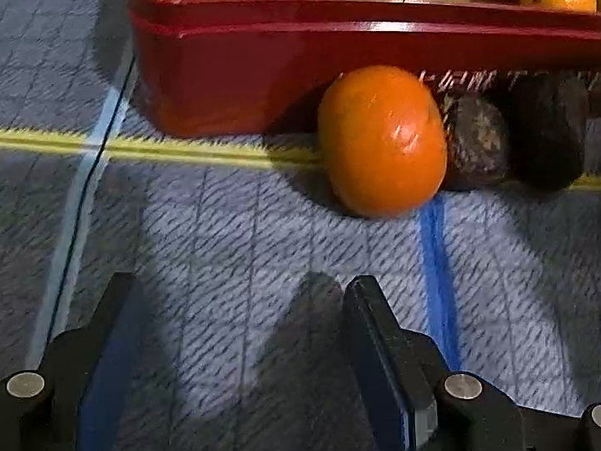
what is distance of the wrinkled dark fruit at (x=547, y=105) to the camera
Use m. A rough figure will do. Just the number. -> 0.14
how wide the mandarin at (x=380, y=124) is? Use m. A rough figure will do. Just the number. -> 0.03
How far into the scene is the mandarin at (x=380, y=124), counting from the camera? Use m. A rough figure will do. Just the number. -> 0.12
